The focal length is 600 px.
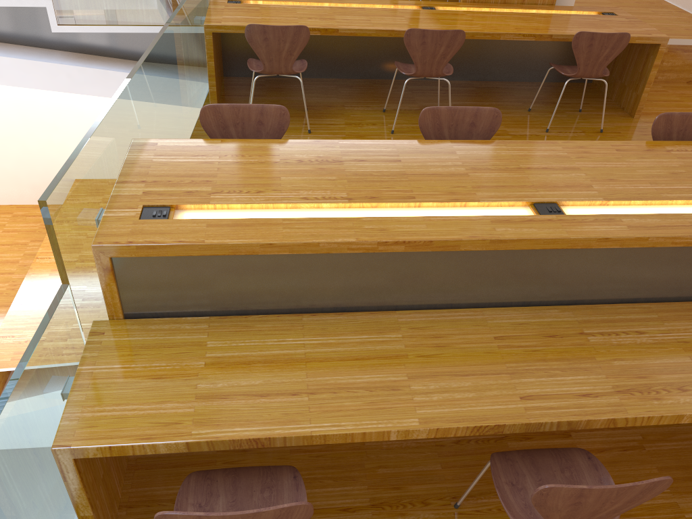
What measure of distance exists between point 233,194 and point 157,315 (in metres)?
0.51

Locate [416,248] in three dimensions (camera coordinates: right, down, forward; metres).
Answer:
(0.24, -0.04, 2.03)

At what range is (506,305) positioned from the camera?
226 centimetres

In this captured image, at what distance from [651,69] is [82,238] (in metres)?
4.05

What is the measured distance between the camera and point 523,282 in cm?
219

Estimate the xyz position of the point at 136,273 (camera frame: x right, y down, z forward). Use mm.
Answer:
(-690, 46, 1978)

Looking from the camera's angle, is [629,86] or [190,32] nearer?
[190,32]

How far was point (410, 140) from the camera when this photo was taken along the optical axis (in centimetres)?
261

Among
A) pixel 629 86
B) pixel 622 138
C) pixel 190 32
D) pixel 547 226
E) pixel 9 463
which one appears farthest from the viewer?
pixel 629 86

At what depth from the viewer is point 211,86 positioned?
4.03 metres

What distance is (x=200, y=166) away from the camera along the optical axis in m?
2.32

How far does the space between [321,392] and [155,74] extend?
6.26 ft

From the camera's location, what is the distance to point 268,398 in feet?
6.01

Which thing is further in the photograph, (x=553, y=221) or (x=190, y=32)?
(x=190, y=32)

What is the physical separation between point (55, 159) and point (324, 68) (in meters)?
5.87

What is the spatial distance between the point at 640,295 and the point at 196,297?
1.66 meters

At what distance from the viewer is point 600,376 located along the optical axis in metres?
1.98

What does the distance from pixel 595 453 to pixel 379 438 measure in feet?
3.87

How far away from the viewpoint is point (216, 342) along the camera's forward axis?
2.01 meters

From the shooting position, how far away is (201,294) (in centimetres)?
206

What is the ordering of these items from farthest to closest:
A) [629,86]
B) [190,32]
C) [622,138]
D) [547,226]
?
[629,86] > [622,138] > [190,32] > [547,226]

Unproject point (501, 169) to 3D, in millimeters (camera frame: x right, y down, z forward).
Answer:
(633, -365, 2446)
